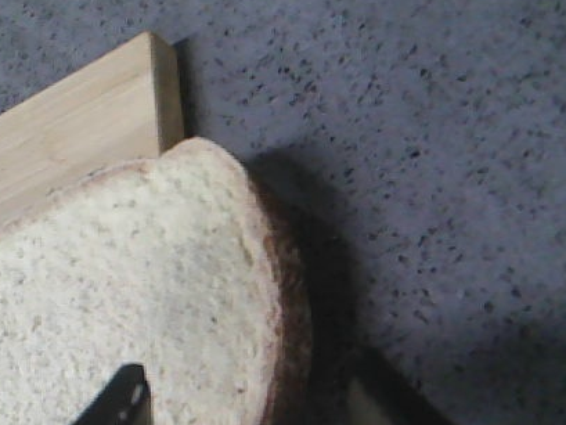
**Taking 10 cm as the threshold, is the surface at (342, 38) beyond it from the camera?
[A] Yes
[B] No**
[A] Yes

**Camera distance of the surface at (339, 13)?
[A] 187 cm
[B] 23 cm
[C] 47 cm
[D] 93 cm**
[B] 23 cm

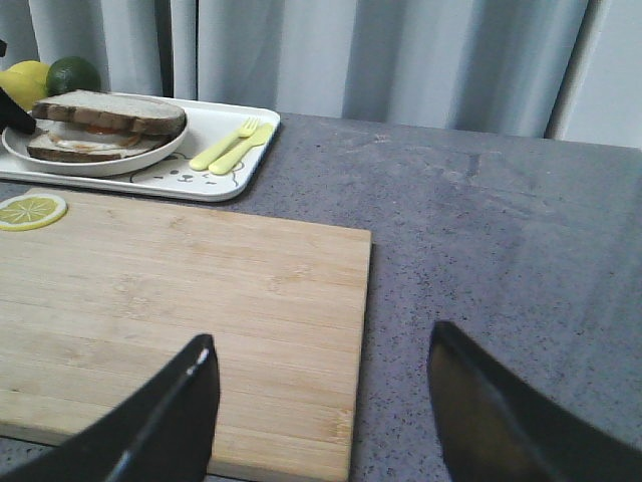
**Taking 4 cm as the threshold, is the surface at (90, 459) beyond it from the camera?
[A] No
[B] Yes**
[B] Yes

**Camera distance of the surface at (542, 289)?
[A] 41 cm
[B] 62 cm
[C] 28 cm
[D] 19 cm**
[A] 41 cm

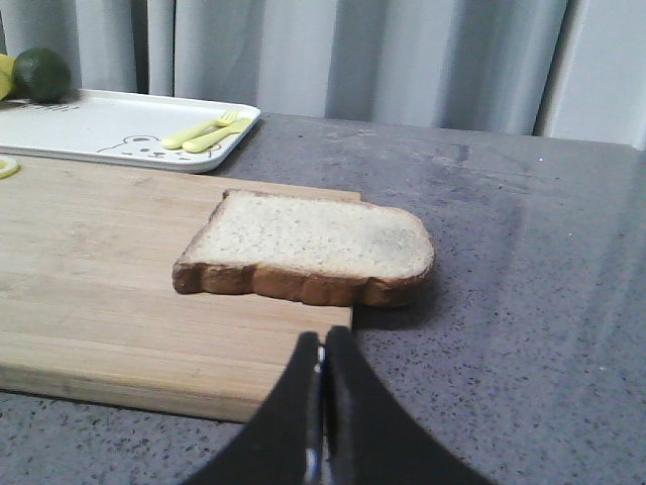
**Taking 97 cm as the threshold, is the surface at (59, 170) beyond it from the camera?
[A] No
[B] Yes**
[A] No

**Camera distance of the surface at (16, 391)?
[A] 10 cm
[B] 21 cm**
[B] 21 cm

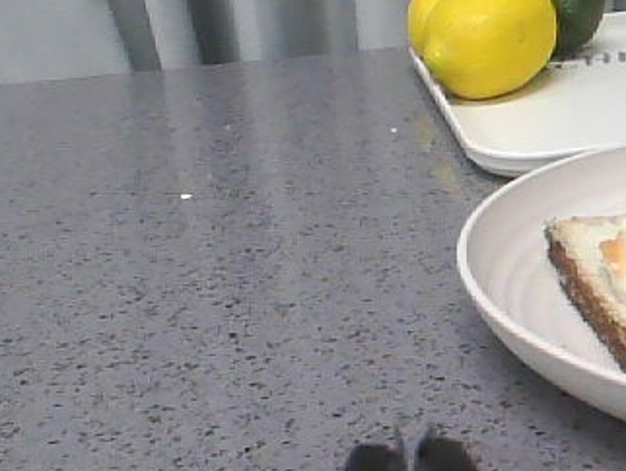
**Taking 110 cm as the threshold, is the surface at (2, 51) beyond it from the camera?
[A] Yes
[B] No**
[B] No

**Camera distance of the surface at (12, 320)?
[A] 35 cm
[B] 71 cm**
[A] 35 cm

